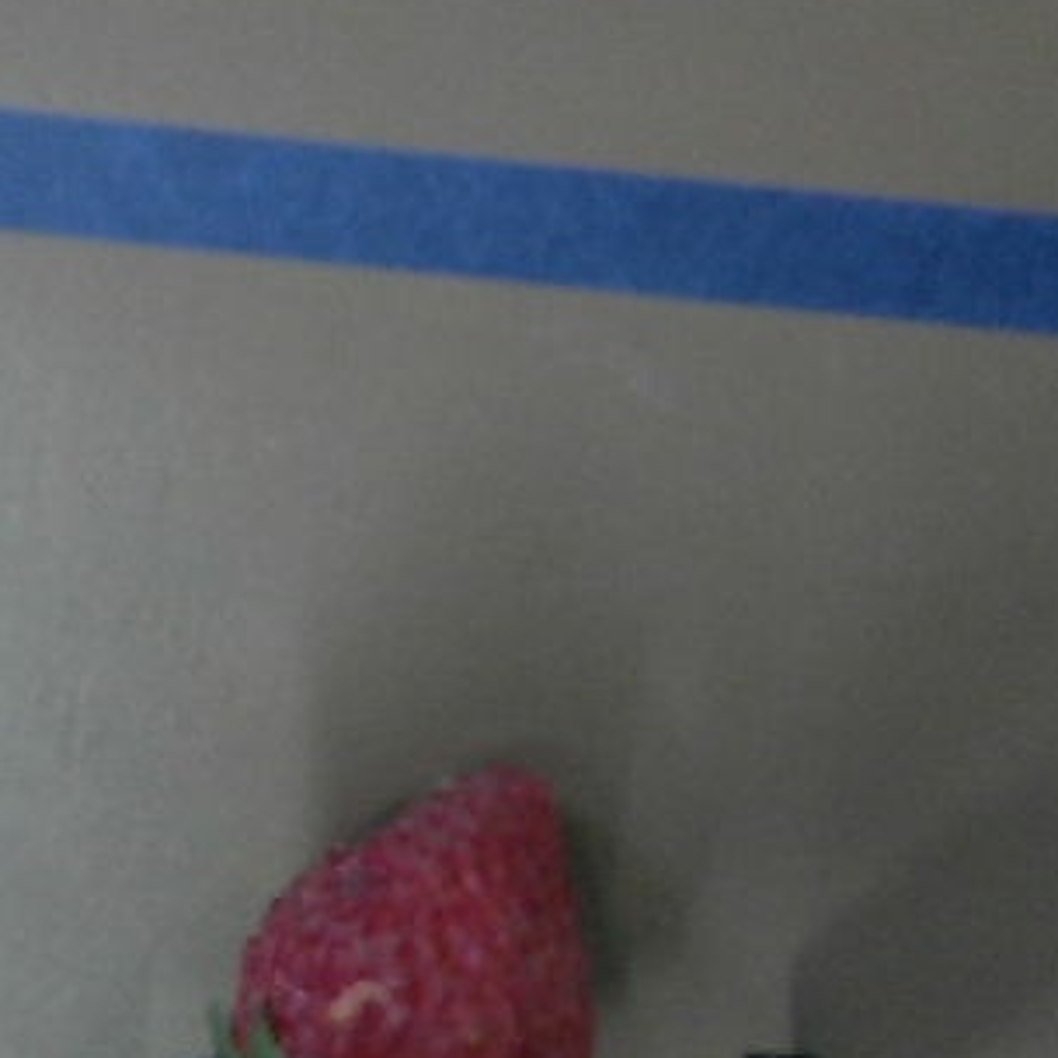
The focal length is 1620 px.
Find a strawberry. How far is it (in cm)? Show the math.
Position in the image: (408, 1024)
Edge pixels: (288, 884), (588, 1054)
Apparent size = √((588 − 288)² + (1054 − 884)²) = 345 px
True size ≈ 3.0 cm
Distance = focal length × true size / apparent size = 1620 × 3.0 / 345 = 14.1 cm
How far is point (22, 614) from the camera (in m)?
0.15
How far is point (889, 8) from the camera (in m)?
0.13
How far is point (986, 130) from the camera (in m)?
0.14
